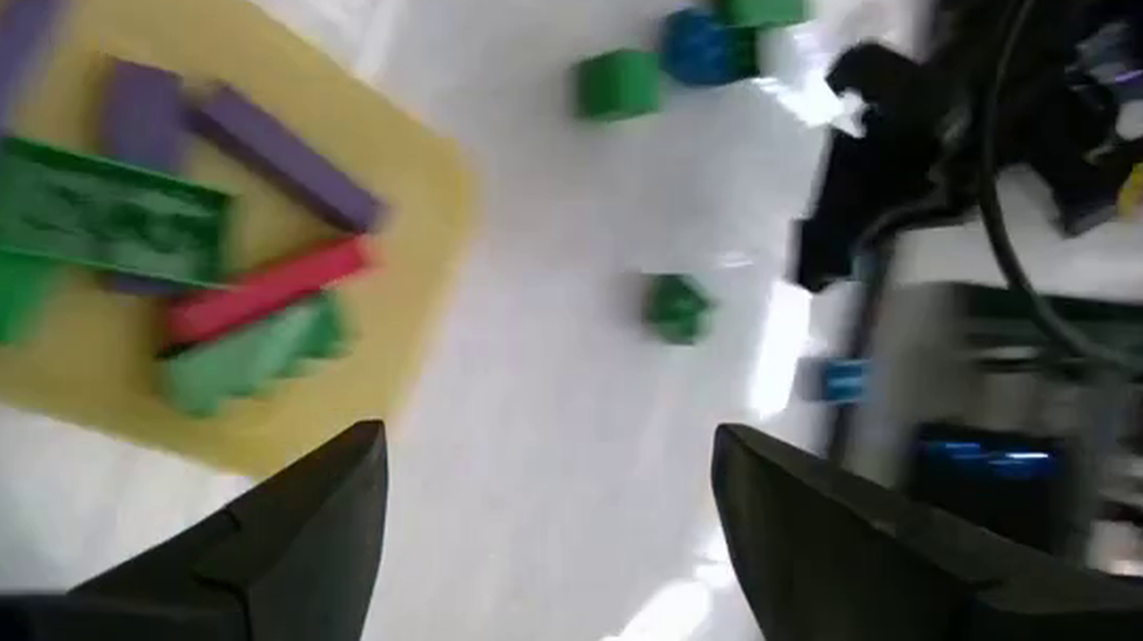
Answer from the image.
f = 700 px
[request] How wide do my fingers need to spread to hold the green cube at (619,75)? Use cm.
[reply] 4.4 centimetres.
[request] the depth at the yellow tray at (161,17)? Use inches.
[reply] 9.6 inches.
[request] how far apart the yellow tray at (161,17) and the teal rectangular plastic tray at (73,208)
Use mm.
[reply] 86 millimetres.
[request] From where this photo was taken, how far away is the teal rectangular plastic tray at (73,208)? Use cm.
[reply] 20.5 centimetres.
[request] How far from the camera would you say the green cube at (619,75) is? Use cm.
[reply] 34.6 centimetres.
